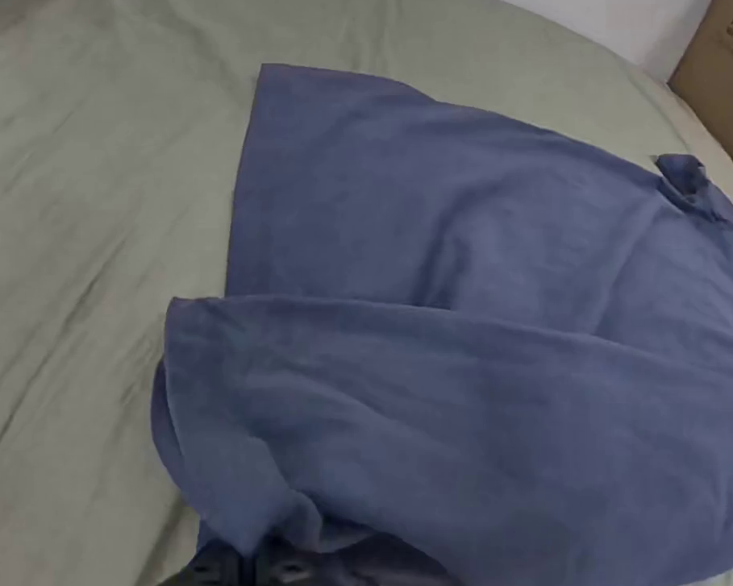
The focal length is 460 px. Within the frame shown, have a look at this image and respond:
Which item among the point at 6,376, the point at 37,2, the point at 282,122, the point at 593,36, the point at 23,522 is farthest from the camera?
the point at 593,36

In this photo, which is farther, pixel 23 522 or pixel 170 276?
pixel 170 276

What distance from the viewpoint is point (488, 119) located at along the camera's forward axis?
360 millimetres

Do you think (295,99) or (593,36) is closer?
(295,99)

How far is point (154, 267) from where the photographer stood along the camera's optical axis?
187 millimetres

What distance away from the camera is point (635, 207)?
34.7 centimetres

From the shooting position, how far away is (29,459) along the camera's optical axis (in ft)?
0.393

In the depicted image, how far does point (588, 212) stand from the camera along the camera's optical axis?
31.8 centimetres

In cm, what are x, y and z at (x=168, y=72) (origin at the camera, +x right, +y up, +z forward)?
(-13.7, 17.1, 30.0)

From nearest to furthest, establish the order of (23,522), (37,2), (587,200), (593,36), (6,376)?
1. (23,522)
2. (6,376)
3. (587,200)
4. (37,2)
5. (593,36)

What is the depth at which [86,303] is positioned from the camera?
0.544ft

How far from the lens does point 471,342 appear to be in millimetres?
194

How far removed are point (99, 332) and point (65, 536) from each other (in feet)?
0.269

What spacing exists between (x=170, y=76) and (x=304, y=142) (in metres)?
0.124

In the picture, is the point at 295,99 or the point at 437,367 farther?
the point at 295,99

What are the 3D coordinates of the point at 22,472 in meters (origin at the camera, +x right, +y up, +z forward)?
(-0.115, -0.060, 0.116)

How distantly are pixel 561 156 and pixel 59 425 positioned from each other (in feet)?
1.275

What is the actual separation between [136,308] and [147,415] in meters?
0.049

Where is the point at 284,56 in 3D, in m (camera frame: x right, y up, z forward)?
(-0.059, 0.203, 0.358)

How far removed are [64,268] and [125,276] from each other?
30mm

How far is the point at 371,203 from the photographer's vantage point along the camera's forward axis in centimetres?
25.3

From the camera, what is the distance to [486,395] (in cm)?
18.7

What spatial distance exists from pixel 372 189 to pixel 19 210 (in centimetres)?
19.3
